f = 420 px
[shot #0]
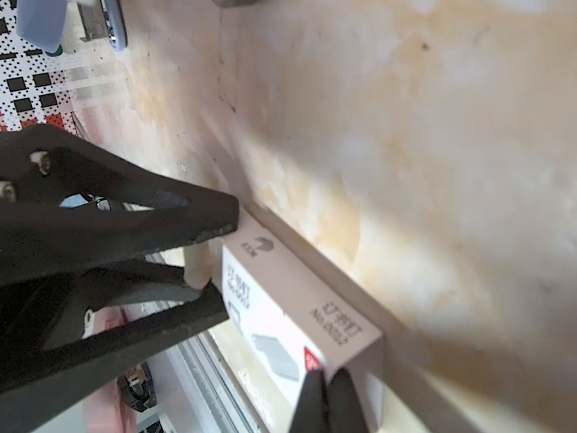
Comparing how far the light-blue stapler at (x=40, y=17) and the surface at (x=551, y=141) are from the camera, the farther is the light-blue stapler at (x=40, y=17).
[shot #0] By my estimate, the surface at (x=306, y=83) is 3.6 inches from the camera.
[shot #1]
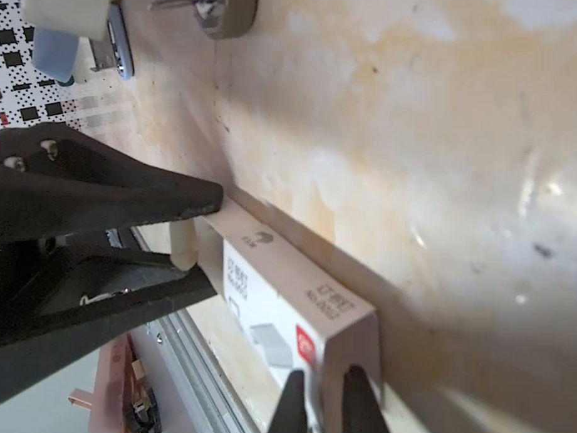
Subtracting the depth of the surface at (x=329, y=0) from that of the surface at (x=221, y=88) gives 2.4 inches.
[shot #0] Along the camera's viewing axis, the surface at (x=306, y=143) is 3.9 inches out.
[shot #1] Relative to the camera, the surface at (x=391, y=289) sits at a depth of 3.6 inches.
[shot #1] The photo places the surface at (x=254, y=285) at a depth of 4.6 inches.
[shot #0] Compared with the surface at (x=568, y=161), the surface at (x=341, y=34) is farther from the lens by 1.1 inches.
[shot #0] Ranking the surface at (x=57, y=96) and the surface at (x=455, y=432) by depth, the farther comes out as the surface at (x=57, y=96).
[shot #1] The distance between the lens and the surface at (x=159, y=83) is 8.1 inches.
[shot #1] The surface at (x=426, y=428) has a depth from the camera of 3.7 inches.
